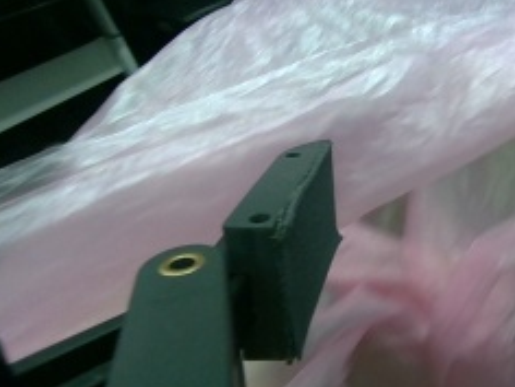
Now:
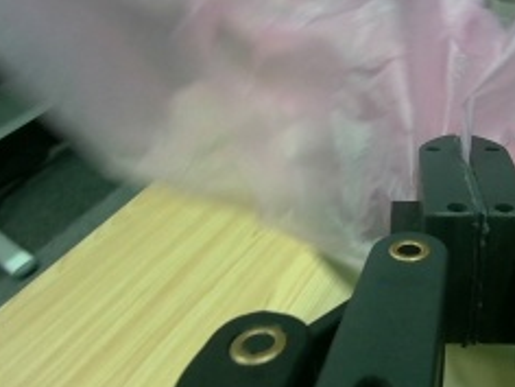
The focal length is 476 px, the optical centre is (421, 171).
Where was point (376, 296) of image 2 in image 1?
on the gripper
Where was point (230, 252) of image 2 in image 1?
hidden
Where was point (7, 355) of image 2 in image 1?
out of view
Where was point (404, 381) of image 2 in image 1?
on the gripper
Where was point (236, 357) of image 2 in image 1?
on the gripper
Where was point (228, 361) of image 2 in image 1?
on the gripper
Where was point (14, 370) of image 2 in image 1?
out of view
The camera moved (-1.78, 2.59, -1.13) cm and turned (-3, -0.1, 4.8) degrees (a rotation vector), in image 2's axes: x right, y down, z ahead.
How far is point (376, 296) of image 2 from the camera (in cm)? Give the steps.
Match in image 1: it moves with the camera, so can't triangulate
Depth by eye ≈ 6.5 cm
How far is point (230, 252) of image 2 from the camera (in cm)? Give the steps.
Match in image 1: hidden, so can't triangulate
Depth by eye ≈ 42.4 cm
